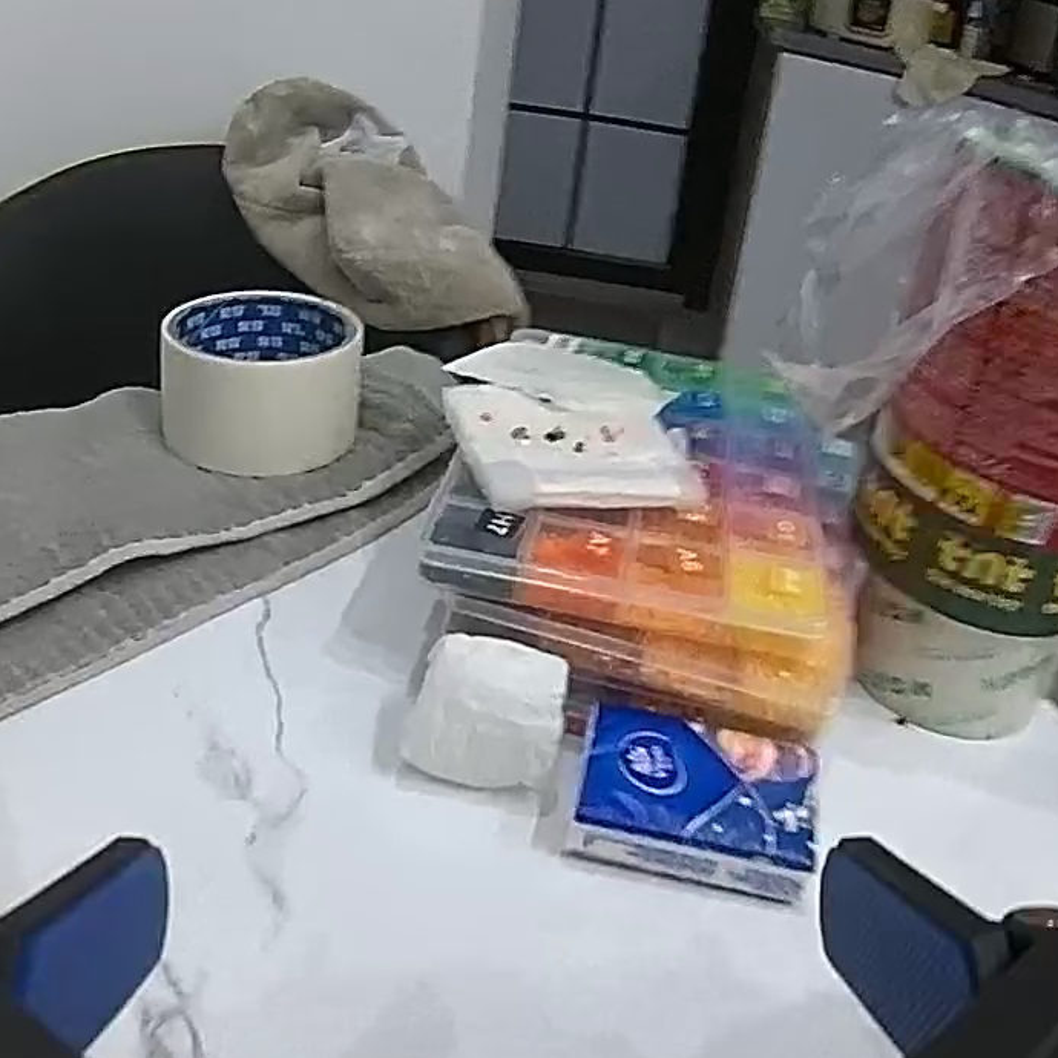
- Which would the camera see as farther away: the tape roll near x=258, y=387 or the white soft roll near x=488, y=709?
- the tape roll
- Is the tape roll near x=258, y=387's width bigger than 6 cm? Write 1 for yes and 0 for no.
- 1
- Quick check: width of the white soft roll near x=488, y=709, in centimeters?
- 4.5 cm
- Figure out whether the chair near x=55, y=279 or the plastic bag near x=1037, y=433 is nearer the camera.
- the plastic bag
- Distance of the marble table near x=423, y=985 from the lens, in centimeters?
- 28.0 cm
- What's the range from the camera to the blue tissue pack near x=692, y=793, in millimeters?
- 318 mm
